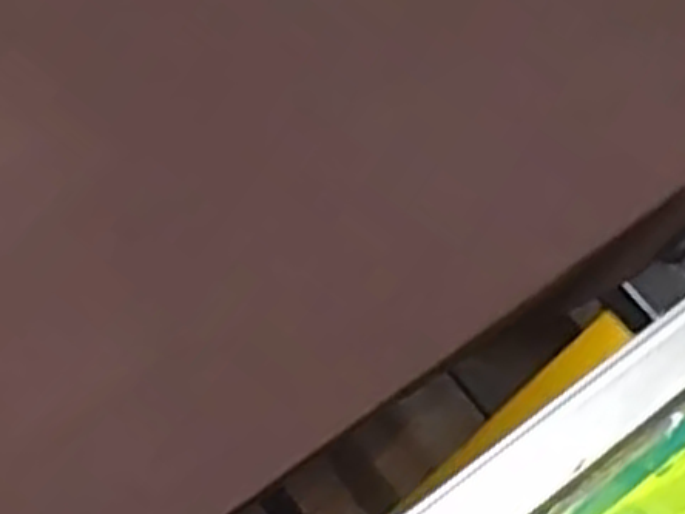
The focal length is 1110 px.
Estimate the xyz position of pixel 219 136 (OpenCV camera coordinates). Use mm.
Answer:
(-70, -68, 624)

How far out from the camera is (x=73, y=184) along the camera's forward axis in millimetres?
609

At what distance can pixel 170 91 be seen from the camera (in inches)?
24.64

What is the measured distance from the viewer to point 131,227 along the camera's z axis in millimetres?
609

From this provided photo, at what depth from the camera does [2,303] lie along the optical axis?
1.925 feet

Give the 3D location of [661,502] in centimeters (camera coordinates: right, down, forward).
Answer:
(15.9, 12.2, 56.2)

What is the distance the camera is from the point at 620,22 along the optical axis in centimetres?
67.8

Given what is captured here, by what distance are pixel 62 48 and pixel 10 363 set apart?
7.25 inches

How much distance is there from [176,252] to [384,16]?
18.2 centimetres

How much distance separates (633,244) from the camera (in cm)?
66.2

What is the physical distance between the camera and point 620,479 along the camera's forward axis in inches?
22.23

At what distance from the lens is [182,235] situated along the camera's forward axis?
24.22 inches

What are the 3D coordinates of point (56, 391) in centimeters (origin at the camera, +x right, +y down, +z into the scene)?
(-15.4, 7.2, 59.2)

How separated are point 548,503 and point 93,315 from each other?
0.258 m

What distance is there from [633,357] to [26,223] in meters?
0.330

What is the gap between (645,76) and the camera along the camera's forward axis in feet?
2.205
